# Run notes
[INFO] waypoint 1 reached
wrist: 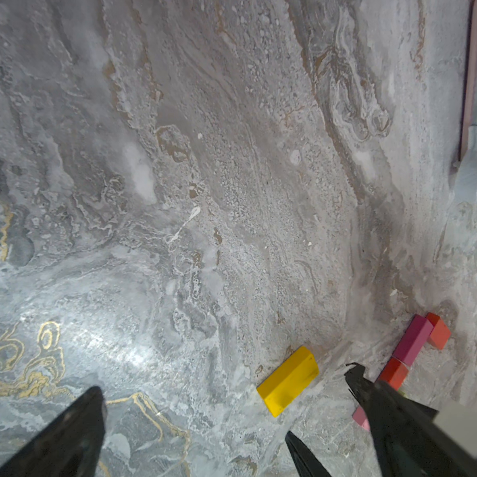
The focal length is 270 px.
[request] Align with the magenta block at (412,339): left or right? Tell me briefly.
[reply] The magenta block at (412,339) is positioned to the gripper's right.
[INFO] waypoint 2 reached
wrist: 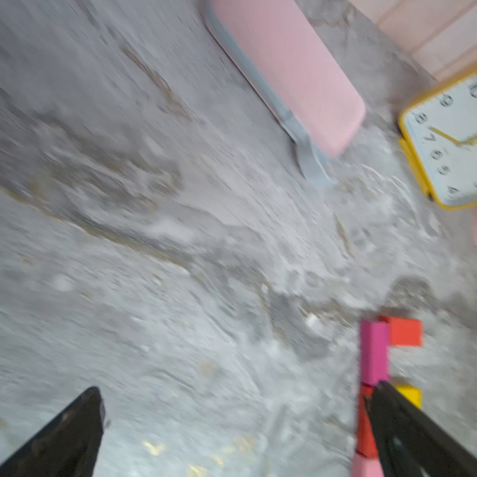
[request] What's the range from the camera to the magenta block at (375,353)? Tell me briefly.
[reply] The magenta block at (375,353) lies at roughly 11.2 inches from the camera.
